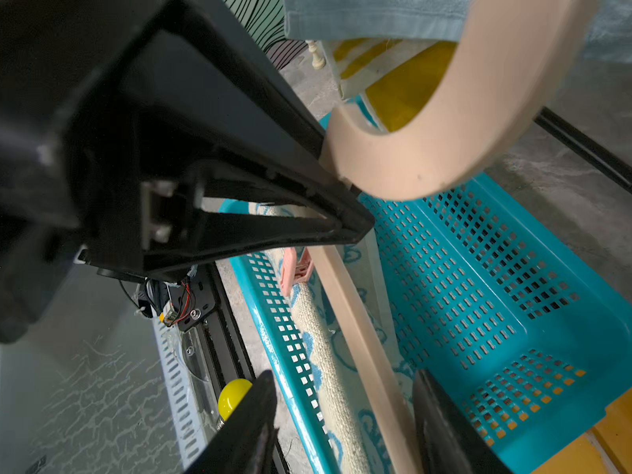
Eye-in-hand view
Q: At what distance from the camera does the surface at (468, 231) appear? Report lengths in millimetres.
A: It's 293 mm away.
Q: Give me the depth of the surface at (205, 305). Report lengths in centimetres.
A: 42.5 cm, roughly.
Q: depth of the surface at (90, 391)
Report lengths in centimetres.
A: About 46.0 cm.
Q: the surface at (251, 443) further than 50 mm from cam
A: yes
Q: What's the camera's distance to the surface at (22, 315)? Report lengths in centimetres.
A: 6.3 cm from the camera.
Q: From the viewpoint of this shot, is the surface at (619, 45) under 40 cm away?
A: yes
